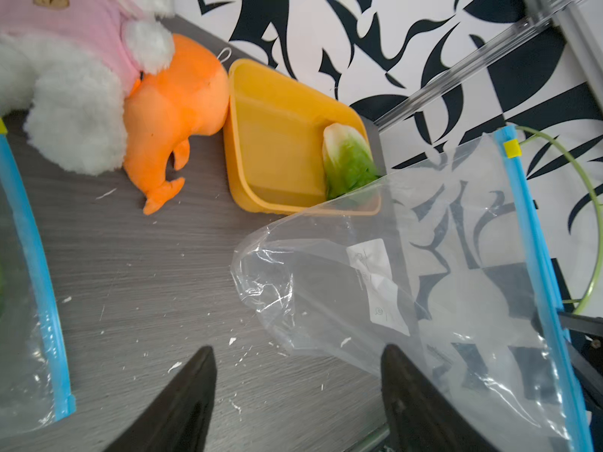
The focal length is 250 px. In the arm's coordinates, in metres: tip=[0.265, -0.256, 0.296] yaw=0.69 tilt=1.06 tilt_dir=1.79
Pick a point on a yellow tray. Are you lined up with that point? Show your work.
Yellow tray: pixel (270, 149)
Spot straight below the gripper: (144, 345)
Gap right in the picture ≈ 0.148 m
Gap up in the picture ≈ 0.321 m
Picture right, in the arm's axes = (cos(yaw), sin(yaw)) = (cos(0.69), sin(0.69)) = (0.771, 0.637)
Picture up, in the arm's axes = (-sin(yaw), cos(yaw)) = (-0.637, 0.771)
Move = gap right × picture right + gap up × picture up = 0.148 × (0.771, 0.637) + 0.321 × (-0.637, 0.771) = (-0.090, 0.342) m
Target = tip + move = (0.265, -0.256) + (-0.090, 0.342) = (0.175, 0.086) m
Length of the move = √((-0.090)² + 0.342²) = 0.354 m
Lined up (within 0.02 m)? 0.354 ≥ 0.02, so no
